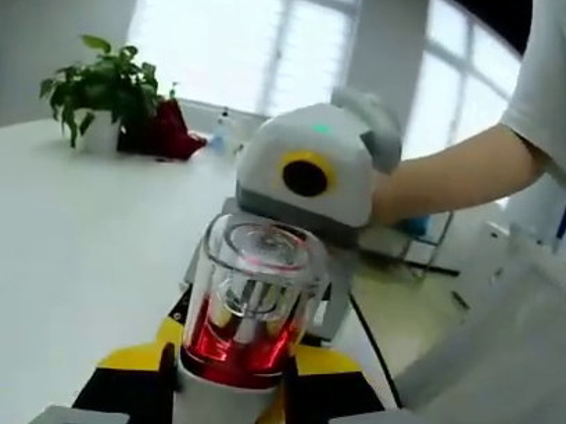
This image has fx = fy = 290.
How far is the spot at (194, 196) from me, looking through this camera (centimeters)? 60.7 cm
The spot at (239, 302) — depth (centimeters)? 8.3 cm
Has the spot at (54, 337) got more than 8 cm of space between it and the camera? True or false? True
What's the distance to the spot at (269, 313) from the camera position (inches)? 3.3 in
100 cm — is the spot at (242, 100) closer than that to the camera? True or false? False
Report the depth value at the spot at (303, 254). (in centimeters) 9.5 cm
